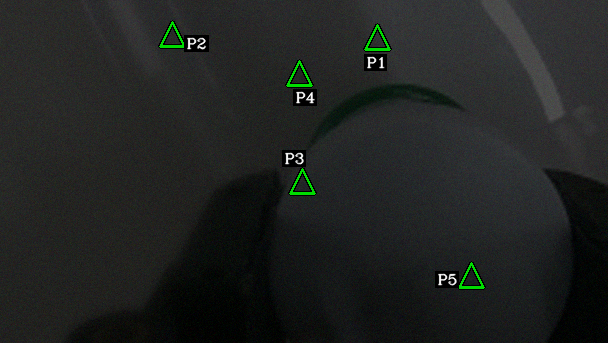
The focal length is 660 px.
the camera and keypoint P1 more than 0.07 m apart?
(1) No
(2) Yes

2

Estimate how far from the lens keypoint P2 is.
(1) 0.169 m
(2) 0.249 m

1

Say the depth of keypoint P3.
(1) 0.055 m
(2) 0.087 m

2

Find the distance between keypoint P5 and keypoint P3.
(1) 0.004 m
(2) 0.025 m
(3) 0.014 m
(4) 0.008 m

2

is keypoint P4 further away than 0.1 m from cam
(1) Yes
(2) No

1

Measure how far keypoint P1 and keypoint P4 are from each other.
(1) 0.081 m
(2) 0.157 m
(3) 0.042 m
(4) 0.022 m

4

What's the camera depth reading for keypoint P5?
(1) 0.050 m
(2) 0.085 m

2

